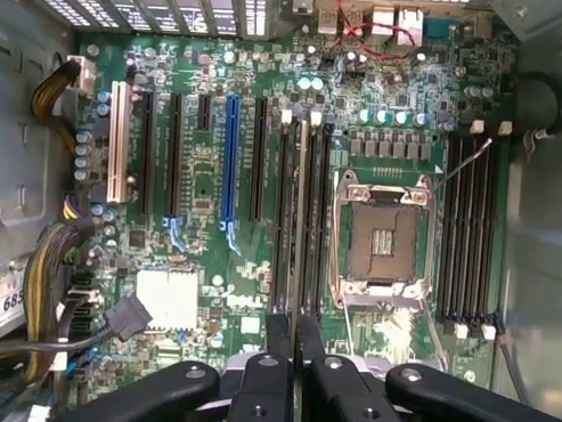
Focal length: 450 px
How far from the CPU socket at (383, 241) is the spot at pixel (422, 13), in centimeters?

Roughly 16.0 centimeters in a straight line.

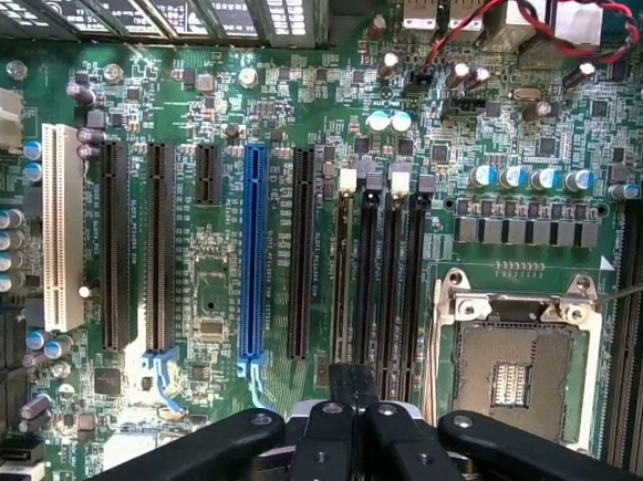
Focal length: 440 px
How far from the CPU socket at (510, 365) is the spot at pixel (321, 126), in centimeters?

Roughly 13.4 centimeters in a straight line.

